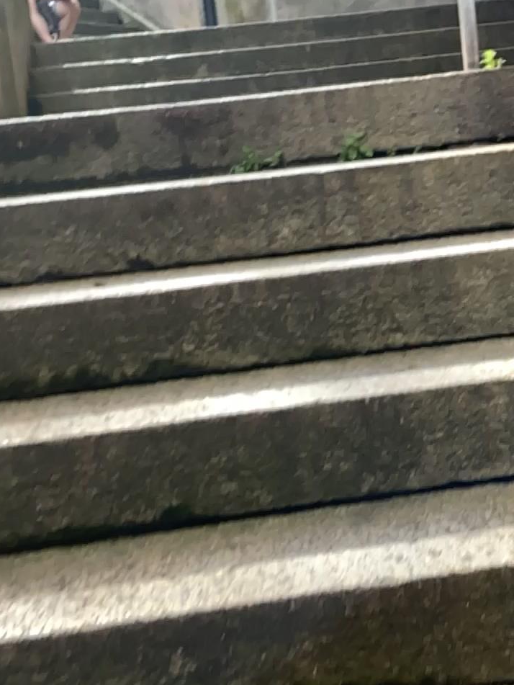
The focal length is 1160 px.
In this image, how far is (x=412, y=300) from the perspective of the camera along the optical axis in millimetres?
2079

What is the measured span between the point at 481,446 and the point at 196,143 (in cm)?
116

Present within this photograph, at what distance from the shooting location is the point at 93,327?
2.07 m

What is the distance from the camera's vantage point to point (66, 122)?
2646mm

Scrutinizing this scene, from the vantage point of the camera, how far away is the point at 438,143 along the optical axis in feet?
8.38

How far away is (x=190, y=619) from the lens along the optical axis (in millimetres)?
1503

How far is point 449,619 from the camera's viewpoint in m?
1.51

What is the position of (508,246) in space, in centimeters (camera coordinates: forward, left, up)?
(209, -46, 18)

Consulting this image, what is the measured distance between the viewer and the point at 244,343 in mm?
2064

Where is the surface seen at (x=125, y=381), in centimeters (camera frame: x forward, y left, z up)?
(208, 23, -7)

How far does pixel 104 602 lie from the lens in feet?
5.10

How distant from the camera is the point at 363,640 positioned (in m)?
1.51

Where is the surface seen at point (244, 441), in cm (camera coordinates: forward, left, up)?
(178, 2, -15)
